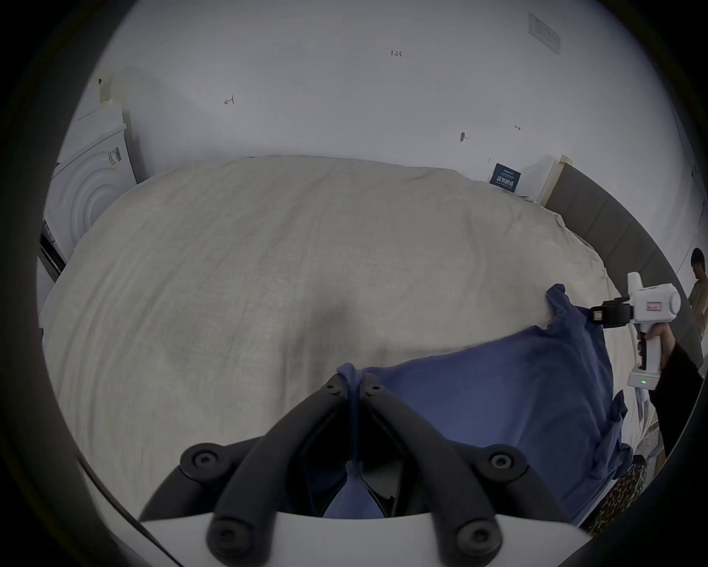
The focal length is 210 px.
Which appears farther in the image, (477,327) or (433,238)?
(433,238)

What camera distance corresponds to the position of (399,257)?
327mm

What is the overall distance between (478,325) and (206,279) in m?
0.393

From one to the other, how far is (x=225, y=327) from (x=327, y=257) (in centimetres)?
17.2

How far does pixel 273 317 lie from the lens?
23.1 cm

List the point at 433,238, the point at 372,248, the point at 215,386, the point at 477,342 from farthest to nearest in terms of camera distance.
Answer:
the point at 433,238 > the point at 372,248 > the point at 477,342 > the point at 215,386

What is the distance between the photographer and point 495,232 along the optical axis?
17.26 inches

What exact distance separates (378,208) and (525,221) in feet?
1.793

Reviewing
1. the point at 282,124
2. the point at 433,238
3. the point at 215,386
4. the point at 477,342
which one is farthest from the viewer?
the point at 282,124

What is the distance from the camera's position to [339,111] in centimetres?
62.3

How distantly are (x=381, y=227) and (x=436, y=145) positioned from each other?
0.656 metres

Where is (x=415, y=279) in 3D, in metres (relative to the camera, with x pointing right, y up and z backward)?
(0.088, 0.007, -0.298)

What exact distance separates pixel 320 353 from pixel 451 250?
0.292 m

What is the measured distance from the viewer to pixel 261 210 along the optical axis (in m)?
0.379

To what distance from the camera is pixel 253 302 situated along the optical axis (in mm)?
240

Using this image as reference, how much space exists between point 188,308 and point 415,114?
0.930 m

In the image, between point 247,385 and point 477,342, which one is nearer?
point 247,385

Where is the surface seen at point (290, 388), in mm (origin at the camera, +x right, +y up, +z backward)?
(-63, -103, -183)

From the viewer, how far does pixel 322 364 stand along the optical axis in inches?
8.03

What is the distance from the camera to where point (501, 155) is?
2.302 feet

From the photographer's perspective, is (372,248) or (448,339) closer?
(448,339)

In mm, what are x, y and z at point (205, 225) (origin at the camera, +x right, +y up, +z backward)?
(-294, 115, -335)

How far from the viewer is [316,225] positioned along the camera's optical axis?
35.9 centimetres
